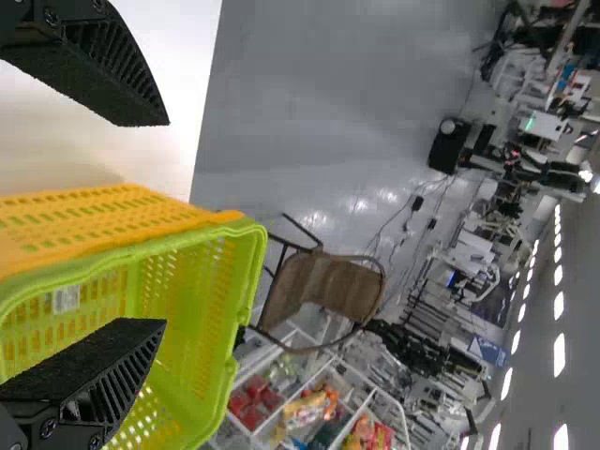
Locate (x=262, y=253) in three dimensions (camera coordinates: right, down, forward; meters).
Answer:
(-0.042, 0.037, 0.425)

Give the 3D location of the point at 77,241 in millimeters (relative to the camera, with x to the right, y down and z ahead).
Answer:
(-178, 16, 294)

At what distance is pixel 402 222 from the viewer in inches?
180.60

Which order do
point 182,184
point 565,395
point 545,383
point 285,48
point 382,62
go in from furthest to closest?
point 545,383 → point 565,395 → point 382,62 → point 285,48 → point 182,184

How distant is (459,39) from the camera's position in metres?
3.34

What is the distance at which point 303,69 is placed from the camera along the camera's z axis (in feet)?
5.90

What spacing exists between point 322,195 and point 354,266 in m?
0.76

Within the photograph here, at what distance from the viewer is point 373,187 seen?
3249 mm

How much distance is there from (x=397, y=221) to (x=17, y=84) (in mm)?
4266

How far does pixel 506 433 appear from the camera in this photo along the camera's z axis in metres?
6.32

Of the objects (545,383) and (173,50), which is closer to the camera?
(173,50)

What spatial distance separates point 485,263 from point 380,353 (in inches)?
155.47

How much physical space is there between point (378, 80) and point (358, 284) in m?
1.39

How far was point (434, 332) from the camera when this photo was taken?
7554 mm

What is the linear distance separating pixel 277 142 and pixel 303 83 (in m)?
0.32

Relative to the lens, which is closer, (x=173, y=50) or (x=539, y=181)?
(x=173, y=50)

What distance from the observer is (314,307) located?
3414 millimetres

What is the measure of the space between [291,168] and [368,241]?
77.71 inches

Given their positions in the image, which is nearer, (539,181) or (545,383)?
(539,181)

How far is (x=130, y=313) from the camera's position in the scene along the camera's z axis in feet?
1.85

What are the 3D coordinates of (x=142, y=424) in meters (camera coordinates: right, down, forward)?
(-0.215, 0.279, 0.501)

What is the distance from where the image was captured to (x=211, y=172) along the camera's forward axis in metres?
1.61

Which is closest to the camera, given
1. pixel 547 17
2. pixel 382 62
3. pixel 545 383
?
pixel 382 62
